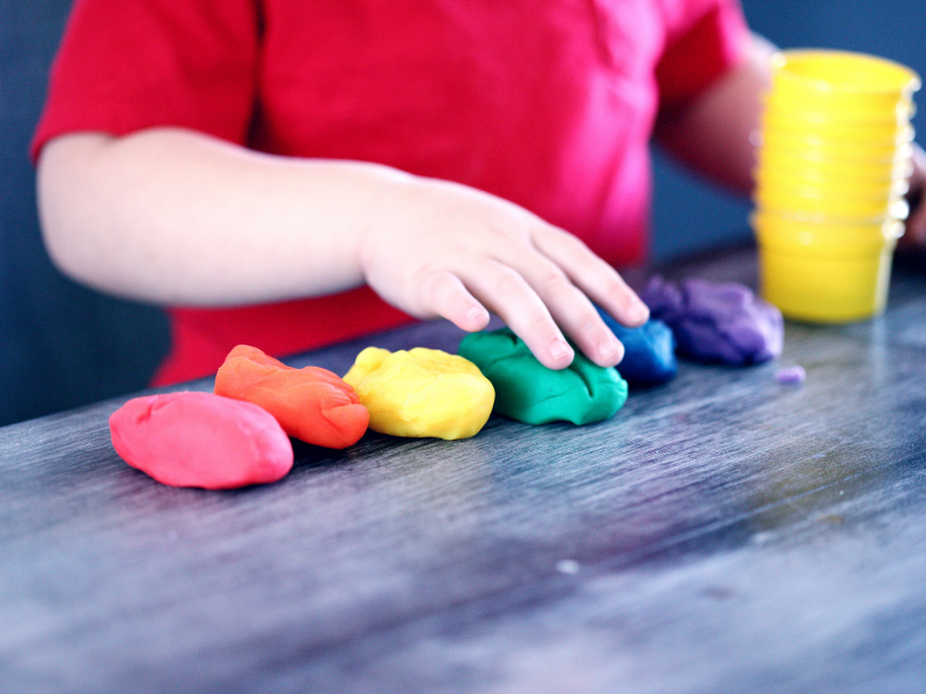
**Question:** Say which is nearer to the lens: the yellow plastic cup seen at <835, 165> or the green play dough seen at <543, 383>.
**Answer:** the green play dough

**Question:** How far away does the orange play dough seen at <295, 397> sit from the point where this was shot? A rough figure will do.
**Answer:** 50 cm

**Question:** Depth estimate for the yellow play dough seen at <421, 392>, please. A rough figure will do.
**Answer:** 51 cm

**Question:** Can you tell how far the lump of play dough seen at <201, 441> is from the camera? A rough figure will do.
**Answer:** 47 cm

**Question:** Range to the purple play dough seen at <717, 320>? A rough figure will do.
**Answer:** 59 cm

